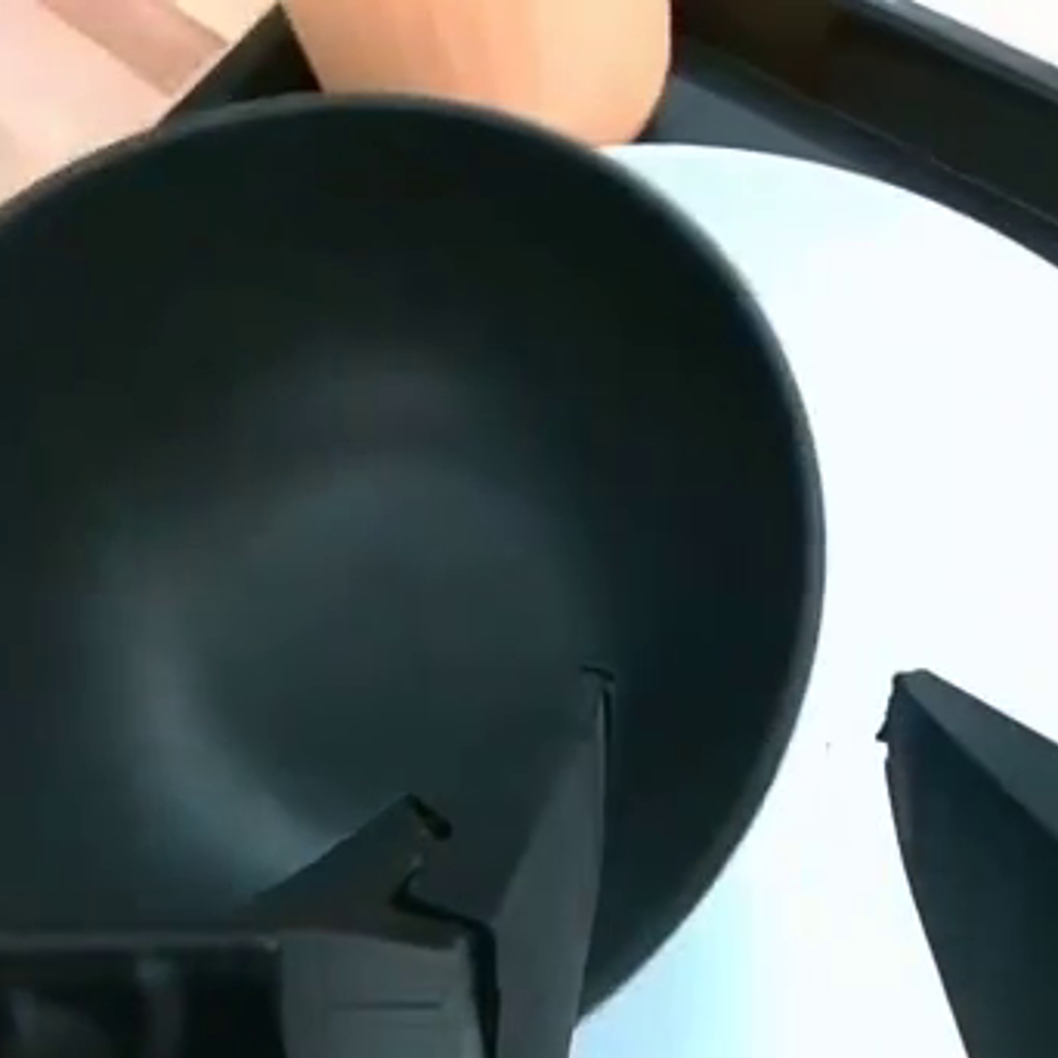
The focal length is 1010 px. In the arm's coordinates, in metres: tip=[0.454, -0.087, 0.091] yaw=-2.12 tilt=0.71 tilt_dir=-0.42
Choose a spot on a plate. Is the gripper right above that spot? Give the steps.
Plate: at (1050, 465)
Going straight down, the gripper lands at: (775, 815)
Error right in the image: about 0.061 m
Error up in the image: about 0.071 m
Image right, in the arm's axes = (cos(yaw), sin(yaw)) = (cos(-2.12), sin(-2.12)) = (-0.522, -0.853)
Image up, in the arm's axes = (-sin(yaw), cos(yaw)) = (0.853, -0.522)
Move = error right * image right + error up * image up = 0.061 * (-0.522, -0.853) + 0.071 * (0.853, -0.522) = (0.029, -0.089) m
Target = tip + move = (0.454, -0.087) + (0.029, -0.089) = (0.483, -0.176) m
Distance to move = sqrt(0.029^2 + (-0.089)^2) = 0.094 m
Lined up (within 0.02 m)? 0.094 >= 0.02, so no
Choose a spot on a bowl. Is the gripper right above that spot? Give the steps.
Bowl: at (245, 527)
Going straight down, the gripper lands at: (775, 815)
Error right in the image: about -0.095 m
Error up in the image: about 0.048 m
Image right, in the arm's axes = (cos(yaw), sin(yaw)) = (cos(-2.12), sin(-2.12)) = (-0.522, -0.853)
Image up, in the arm's axes = (-sin(yaw), cos(yaw)) = (0.853, -0.522)
Move = error right * image right + error up * image up = -0.095 * (-0.522, -0.853) + 0.048 * (0.853, -0.522) = (0.091, 0.056) m
Target = tip + move = (0.454, -0.087) + (0.091, 0.056) = (0.545, -0.031) m
Distance to move = sqrt(0.091^2 + 0.056^2) = 0.107 m
Lined up (within 0.02 m)? 0.107 >= 0.02, so no
